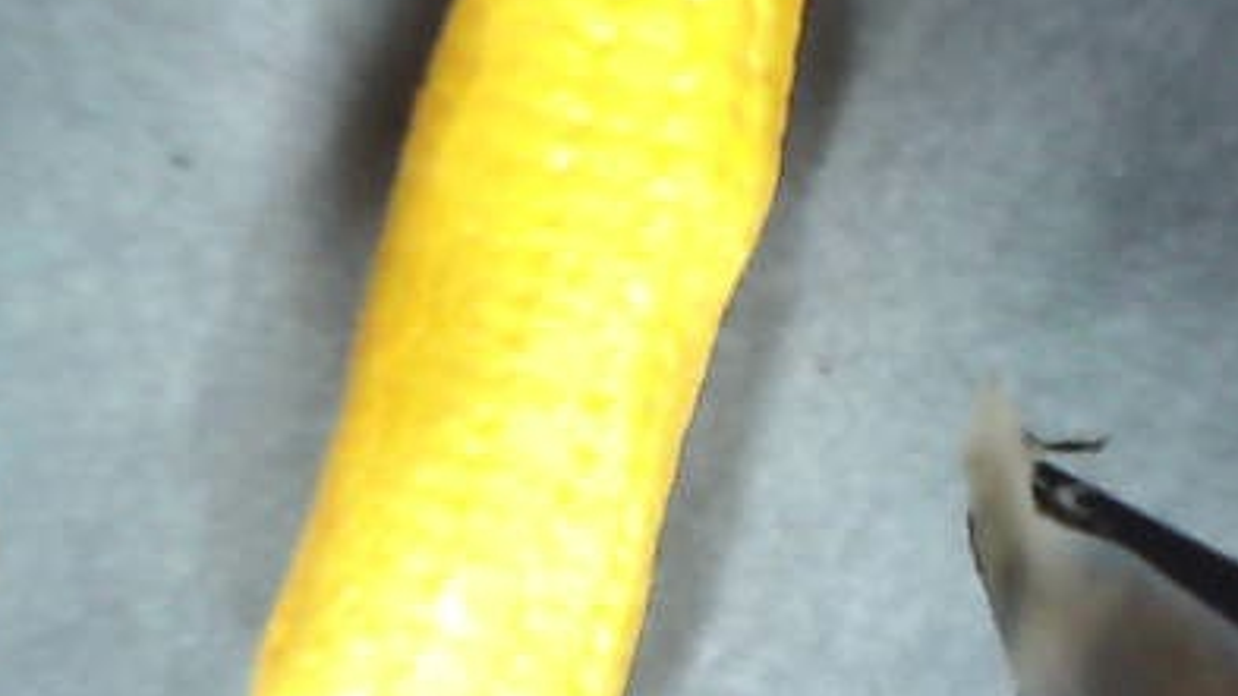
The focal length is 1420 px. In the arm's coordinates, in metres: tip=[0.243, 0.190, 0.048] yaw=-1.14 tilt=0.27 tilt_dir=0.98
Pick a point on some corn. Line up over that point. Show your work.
Corn: pixel (546, 360)
Going straight down, the gripper lands at: (497, 452)
Offset right in the picture ≈ 0.005 m
Offset up in the picture ≈ 0.009 m
Picture right, in the arm's axes = (cos(yaw), sin(yaw)) = (cos(-1.14), sin(-1.14)) = (0.418, -0.909)
Picture up, in the arm's axes = (-sin(yaw), cos(yaw)) = (0.909, 0.418)
Move = offset right · picture right + offset up · picture up = 0.005 · (0.418, -0.909) + 0.009 · (0.909, 0.418) = (0.010, -0.001) m
Target = tip + move = (0.243, 0.190) + (0.010, -0.001) = (0.253, 0.189) m
Length of the move = √(0.010² + (-0.001)²) = 0.010 m
Lined up before moving (within 0.02 m)? 0.010 < 0.02, so yes
